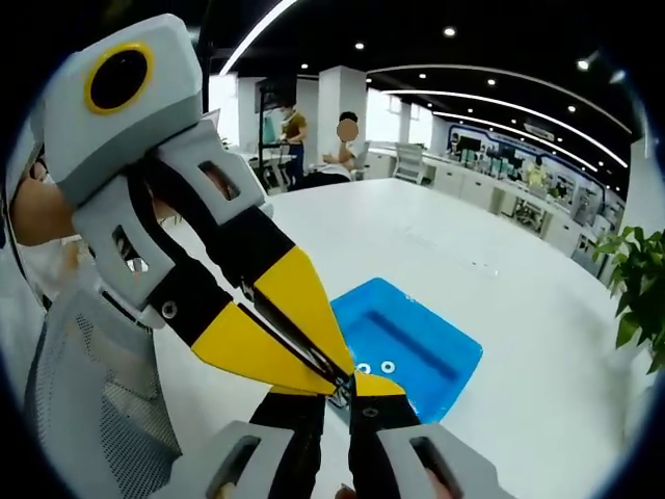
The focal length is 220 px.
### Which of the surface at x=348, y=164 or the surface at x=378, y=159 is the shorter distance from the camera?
surface at x=348, y=164

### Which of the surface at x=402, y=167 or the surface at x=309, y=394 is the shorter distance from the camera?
surface at x=309, y=394

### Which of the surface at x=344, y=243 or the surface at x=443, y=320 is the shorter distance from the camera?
surface at x=443, y=320

